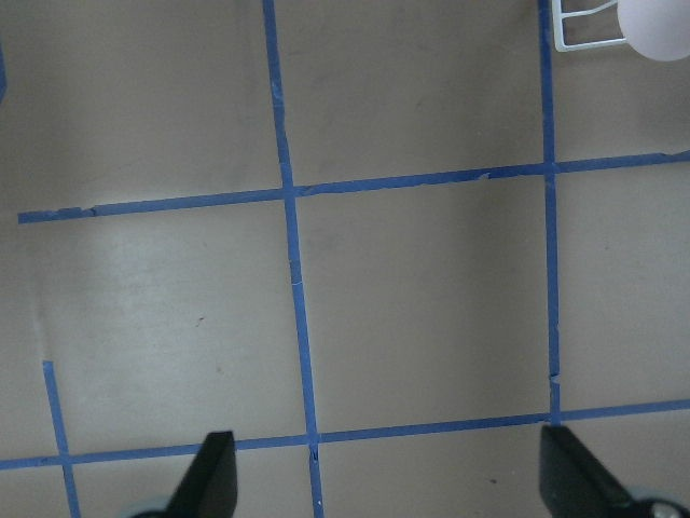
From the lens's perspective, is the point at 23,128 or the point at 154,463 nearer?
the point at 23,128

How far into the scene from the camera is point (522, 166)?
454mm

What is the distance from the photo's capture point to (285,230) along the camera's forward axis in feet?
1.517

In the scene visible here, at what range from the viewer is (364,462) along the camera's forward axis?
1.633 ft

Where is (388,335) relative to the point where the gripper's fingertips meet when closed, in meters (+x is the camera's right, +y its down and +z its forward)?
(0.028, 0.015, 0.318)

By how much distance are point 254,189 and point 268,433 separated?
237mm

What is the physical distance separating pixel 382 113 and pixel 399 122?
0.017 meters

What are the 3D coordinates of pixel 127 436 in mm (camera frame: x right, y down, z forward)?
(-216, 175, 492)

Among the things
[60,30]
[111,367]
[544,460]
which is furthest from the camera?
[111,367]

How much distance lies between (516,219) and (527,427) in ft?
0.675

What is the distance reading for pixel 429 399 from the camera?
48.8 centimetres

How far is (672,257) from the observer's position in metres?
0.467

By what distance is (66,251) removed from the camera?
18.29 inches

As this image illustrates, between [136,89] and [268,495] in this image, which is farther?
[268,495]

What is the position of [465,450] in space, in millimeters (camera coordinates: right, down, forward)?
(117, 189, 496)

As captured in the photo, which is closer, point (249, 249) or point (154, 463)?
point (249, 249)

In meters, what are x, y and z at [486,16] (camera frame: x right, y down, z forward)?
(0.121, -0.210, 0.434)

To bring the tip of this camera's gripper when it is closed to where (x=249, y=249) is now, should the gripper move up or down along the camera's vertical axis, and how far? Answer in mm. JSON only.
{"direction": "up", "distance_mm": 66}

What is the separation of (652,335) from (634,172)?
15.7 centimetres

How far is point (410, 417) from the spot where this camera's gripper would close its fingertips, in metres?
0.348

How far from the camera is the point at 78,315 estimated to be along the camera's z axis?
1.554 feet

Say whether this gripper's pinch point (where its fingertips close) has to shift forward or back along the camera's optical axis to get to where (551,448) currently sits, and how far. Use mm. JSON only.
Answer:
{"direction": "back", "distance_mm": 24}

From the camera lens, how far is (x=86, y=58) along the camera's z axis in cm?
43.8

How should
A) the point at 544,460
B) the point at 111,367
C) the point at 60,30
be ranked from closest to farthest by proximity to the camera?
1. the point at 544,460
2. the point at 60,30
3. the point at 111,367

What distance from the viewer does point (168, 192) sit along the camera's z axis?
1.498ft

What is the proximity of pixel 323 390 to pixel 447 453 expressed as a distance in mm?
139

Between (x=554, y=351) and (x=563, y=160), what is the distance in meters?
0.180
